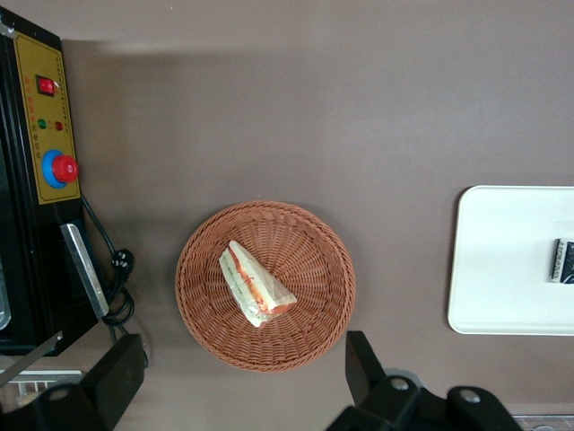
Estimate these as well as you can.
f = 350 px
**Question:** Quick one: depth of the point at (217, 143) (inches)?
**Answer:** 22.7

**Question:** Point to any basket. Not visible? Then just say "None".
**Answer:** (206, 287)

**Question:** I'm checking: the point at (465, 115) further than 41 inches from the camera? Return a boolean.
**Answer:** False

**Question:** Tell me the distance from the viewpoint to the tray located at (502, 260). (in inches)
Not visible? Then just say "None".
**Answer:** 23.7

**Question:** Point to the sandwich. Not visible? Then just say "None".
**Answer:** (256, 286)

